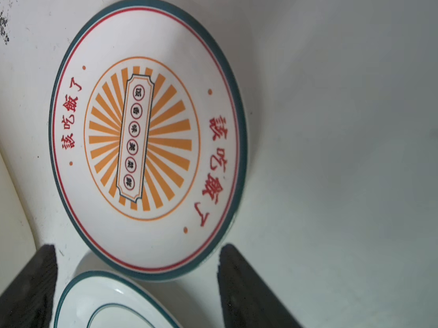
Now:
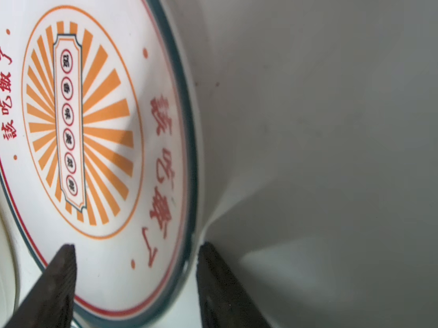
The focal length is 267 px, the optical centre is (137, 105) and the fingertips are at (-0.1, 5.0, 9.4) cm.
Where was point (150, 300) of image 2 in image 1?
[201, 249]
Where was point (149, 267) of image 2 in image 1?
[201, 227]
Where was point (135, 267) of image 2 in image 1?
[187, 231]
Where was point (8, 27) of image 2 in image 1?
[85, 65]
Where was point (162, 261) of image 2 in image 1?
[213, 219]
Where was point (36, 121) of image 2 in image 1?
[98, 135]
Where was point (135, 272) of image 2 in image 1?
[187, 235]
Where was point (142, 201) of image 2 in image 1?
[196, 185]
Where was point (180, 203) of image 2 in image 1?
[231, 178]
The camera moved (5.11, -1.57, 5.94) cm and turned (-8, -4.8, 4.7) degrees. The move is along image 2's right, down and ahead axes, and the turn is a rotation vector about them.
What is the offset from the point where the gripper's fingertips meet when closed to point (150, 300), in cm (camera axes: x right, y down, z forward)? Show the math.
Same point in image 1: (201, 249)
Lens distortion: small
Corrected for the turn = (201, 249) rotated by (8, 4.8, -4.7) degrees = (230, 201)
Shift in y = 201 - 300 = -99 px
Pixels from centre = 201 - 105 = 96 px
Depth = (focal length * move down - pixels from centre * move ahead) / shift = (267 * (-1.57) - 96 * 5.94) / (-99) = (-419.19 - 570.24) / (-99) = -989.43 / (-99) = 10.0 cm
Right of the camera: about 0.5 cm
Down from the camera: about 6.9 cm
Offset = (right, down, depth) - fingertips = (0.5, 6.9, 10.0) - (-0.1, 5.0, 9.4) = (0.6, 1.9, 0.6) cm
If I closed now, would that point be between the fingertips? no
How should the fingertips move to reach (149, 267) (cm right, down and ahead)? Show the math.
Same point in image 1: (201, 227)
Lens distortion: small
Corrected for the turn = (201, 227) rotated by (8, 4.8, -4.7) degrees = (229, 181)
Shift in y = 181 - 267 = -86 px
Pixels from centre = 181 - 105 = 76 px
Depth = (focal length * move down - pixels from centre * move ahead) / shift = (267 * (-1.57) - 76 * 5.94) / (-86) = (-419.19 - 451.44) / (-86) = -870.63 / (-86) = 10.1 cm
Right of the camera: about 0.4 cm
Down from the camera: about 5.8 cm
Offset = (right, down, depth) - fingertips = (0.4, 5.8, 10.1) - (-0.1, 5.0, 9.4) = (0.5, 0.8, 0.7) cm
If I closed now, would that point be between the fingertips? yes
